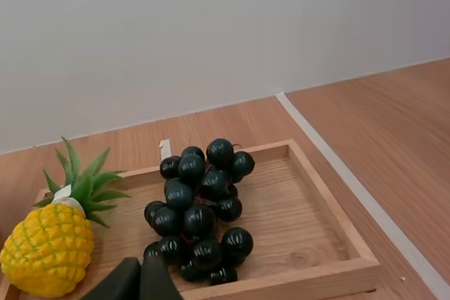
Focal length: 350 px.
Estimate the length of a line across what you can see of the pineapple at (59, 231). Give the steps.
Physical size ≈ 12.7 cm
Edge pixels: (26, 291), (103, 153)
Size in the image = sqrt((103 - 26)^2 + (291 - 153)^2) = 158 px
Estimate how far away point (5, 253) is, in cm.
23.8
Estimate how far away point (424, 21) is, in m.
0.44
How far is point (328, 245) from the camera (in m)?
0.25
